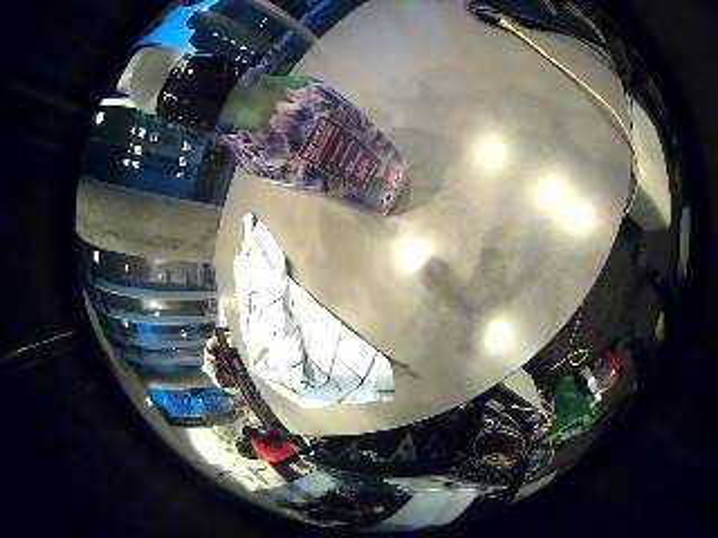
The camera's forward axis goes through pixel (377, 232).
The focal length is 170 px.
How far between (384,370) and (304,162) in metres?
0.215

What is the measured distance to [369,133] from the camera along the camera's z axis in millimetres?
96

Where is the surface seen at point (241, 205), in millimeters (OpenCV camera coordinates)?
(-460, -65, 447)

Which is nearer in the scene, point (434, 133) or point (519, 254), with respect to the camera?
point (519, 254)

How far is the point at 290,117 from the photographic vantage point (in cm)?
6.3

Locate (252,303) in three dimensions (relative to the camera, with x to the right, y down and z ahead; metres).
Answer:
(-0.260, 0.159, 0.265)

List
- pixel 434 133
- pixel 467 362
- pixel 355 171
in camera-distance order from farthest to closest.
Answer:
1. pixel 434 133
2. pixel 467 362
3. pixel 355 171

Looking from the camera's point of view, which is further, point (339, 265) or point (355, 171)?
point (339, 265)

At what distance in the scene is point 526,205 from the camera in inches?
4.71

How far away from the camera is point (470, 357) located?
12.2cm

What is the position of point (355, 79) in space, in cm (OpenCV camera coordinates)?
(-5.1, -28.1, 25.8)

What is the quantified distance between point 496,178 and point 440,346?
17.1 cm

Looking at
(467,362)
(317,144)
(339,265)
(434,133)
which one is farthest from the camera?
(339,265)

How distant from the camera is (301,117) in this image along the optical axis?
6.5 cm

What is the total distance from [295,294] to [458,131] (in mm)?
328

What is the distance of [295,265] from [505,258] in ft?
0.955

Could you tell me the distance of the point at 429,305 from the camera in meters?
0.151

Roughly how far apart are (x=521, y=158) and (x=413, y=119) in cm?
13.0

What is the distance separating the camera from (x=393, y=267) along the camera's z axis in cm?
17.5

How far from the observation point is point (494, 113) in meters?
0.138

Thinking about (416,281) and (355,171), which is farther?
(416,281)

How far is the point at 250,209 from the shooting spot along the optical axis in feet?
1.302

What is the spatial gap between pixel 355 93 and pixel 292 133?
266 millimetres
